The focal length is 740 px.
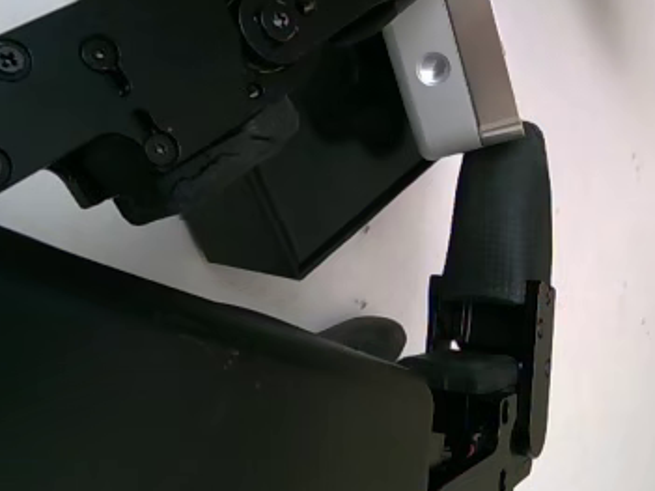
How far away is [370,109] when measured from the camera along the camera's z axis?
18.0cm

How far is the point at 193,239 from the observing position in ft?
0.635

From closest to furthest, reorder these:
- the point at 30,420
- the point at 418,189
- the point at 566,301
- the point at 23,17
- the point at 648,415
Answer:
1. the point at 30,420
2. the point at 23,17
3. the point at 418,189
4. the point at 566,301
5. the point at 648,415

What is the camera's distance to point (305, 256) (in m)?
0.171

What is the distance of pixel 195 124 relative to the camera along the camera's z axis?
0.082 metres

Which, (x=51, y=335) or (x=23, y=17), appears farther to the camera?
(x=23, y=17)

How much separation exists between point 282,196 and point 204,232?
0.031m

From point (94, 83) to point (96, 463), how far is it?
37 millimetres

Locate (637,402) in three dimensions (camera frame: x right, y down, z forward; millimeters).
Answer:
(179, 91, 420)

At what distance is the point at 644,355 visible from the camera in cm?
42.1

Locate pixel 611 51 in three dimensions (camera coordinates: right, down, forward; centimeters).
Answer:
(14.3, -9.8, 35.5)

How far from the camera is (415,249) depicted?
0.854 ft

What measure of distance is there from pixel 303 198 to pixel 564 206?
205 mm

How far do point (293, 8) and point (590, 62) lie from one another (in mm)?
291

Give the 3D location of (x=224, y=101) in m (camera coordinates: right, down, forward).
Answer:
(-0.012, -0.017, 0.084)

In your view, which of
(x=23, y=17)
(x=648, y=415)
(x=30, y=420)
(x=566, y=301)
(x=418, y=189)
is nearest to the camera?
(x=30, y=420)

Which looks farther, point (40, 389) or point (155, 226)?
point (155, 226)

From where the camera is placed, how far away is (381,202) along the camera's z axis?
7.36 inches

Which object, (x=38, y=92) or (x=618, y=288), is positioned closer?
(x=38, y=92)

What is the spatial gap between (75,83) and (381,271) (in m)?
0.182

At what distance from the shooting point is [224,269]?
7.97 inches

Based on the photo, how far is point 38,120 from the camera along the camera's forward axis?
0.234 ft

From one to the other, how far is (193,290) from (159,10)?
0.409 feet
